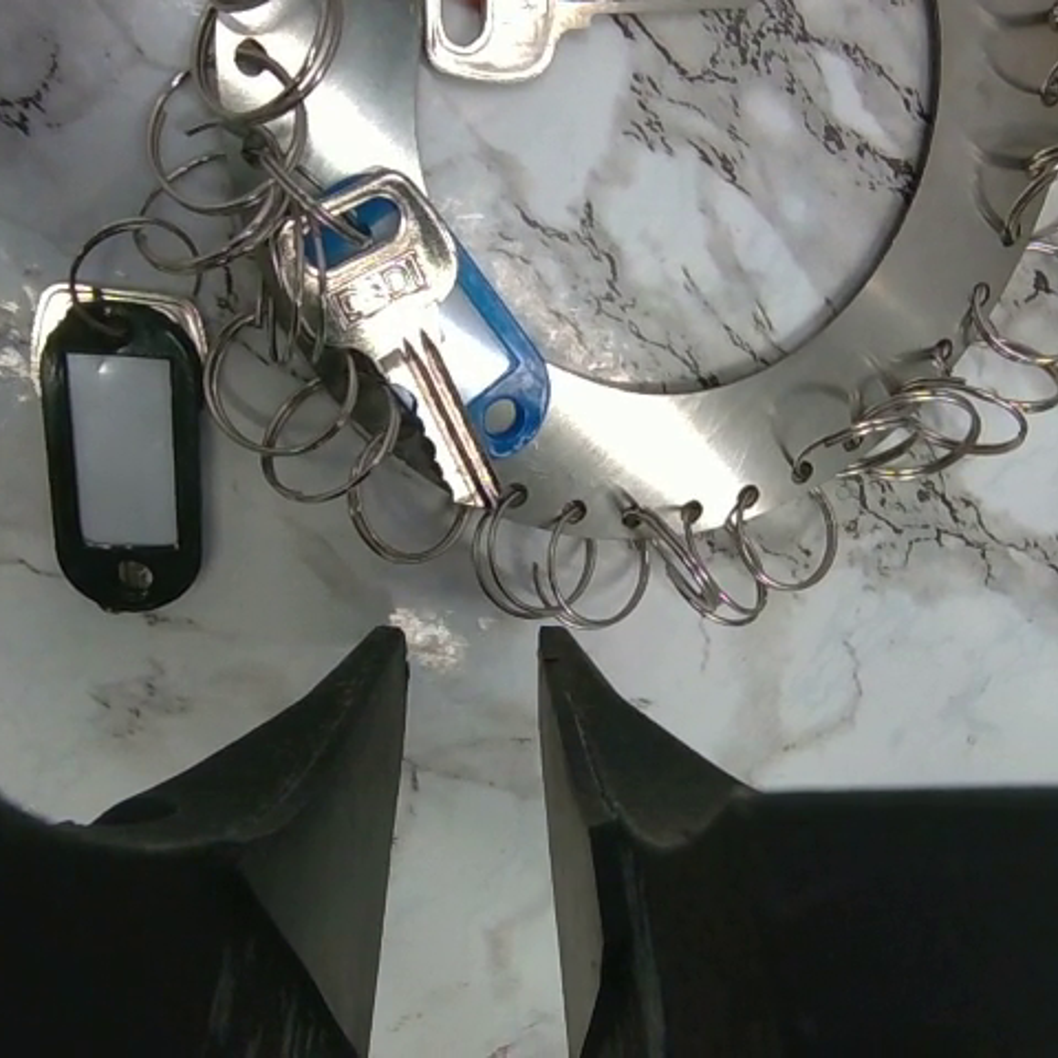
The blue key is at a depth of 13.2 cm.
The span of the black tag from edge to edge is 2.2 cm.
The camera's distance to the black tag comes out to 13.2 cm.
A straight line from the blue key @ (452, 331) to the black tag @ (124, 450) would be 5.3 cm long.
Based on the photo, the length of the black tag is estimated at 5.0 cm.
